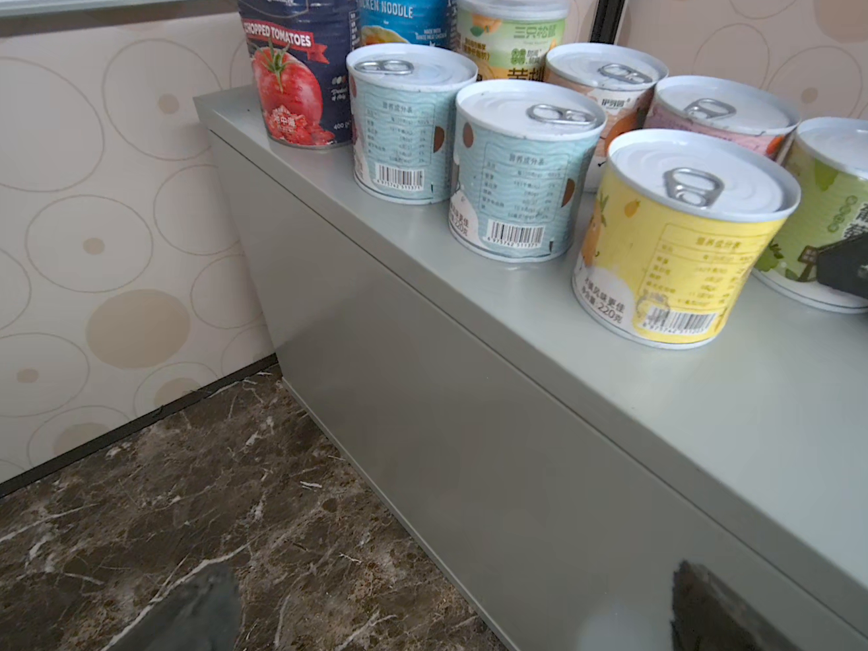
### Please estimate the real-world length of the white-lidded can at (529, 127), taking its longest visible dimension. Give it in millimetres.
93 millimetres

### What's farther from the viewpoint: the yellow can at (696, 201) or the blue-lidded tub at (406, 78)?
The blue-lidded tub

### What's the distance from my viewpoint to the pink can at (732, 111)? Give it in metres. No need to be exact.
0.23 metres

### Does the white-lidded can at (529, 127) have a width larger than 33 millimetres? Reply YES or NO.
YES

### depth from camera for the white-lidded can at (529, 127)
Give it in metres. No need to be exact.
0.21 metres

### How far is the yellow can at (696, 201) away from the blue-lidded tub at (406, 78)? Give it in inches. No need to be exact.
7 inches

